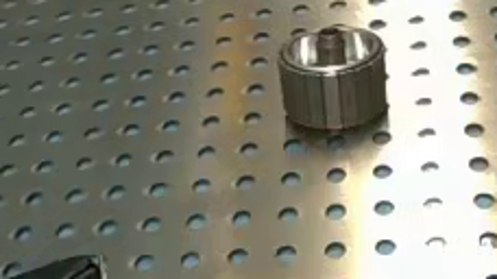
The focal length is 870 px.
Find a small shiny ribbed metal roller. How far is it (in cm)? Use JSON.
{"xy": [334, 64], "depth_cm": 30.3}
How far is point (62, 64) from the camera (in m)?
0.358
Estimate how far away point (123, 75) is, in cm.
34.4
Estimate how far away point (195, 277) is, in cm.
26.9
